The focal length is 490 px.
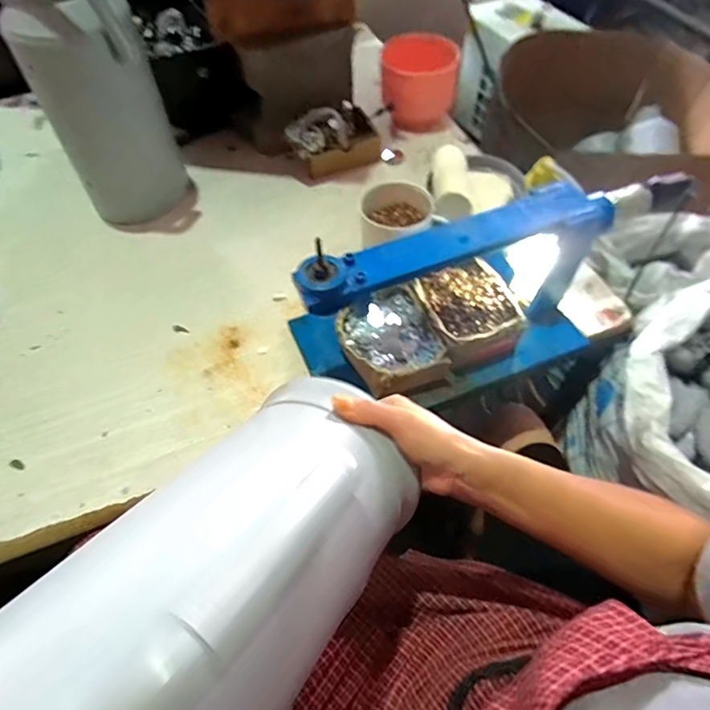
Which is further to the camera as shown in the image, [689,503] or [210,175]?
[210,175]

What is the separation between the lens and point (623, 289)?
91.9cm

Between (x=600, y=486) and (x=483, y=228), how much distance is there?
0.952 feet

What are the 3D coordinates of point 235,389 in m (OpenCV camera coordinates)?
(-0.156, 0.045, 0.649)

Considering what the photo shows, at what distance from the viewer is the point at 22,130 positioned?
1013 mm

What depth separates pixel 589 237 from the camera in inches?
23.11

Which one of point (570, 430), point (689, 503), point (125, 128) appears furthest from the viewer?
point (570, 430)

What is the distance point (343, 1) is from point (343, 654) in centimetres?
91.0

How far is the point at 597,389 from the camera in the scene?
0.741 metres

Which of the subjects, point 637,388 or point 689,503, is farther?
point 637,388

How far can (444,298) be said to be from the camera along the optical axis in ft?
2.111

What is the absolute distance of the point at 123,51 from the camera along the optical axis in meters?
0.636

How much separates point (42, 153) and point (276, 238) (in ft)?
1.746

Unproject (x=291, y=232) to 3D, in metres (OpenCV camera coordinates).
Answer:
(-0.104, -0.203, 0.820)

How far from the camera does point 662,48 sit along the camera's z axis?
4.610 ft

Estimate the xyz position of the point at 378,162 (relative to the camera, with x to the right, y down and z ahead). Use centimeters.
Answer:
(4.3, -35.0, 90.1)

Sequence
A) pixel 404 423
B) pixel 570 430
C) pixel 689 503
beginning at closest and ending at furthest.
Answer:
pixel 404 423
pixel 689 503
pixel 570 430

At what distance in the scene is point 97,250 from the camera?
809mm

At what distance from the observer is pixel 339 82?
0.893 m

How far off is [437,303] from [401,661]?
40.8 cm

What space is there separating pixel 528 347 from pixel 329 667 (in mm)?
435

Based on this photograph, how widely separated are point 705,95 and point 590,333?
1181 millimetres
